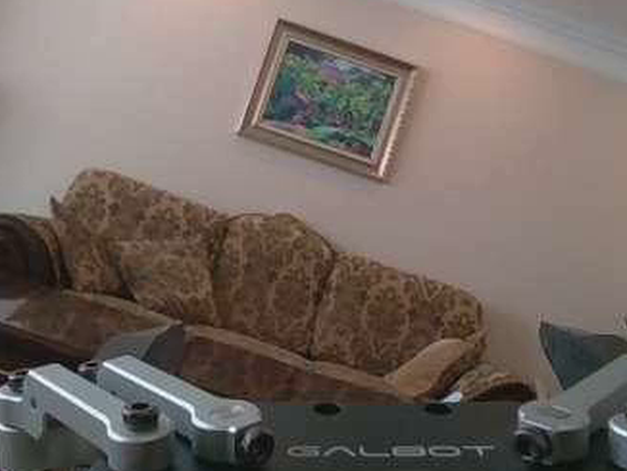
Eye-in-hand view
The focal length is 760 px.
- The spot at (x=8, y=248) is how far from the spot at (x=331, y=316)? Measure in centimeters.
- 144.8 cm
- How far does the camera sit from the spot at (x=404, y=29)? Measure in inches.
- 155.1 in
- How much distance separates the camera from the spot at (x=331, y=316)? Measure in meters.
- 3.555 m
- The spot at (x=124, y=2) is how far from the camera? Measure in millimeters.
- 3836 mm
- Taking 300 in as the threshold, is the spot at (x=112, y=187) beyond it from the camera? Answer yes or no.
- No
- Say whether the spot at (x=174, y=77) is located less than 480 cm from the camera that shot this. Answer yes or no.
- Yes
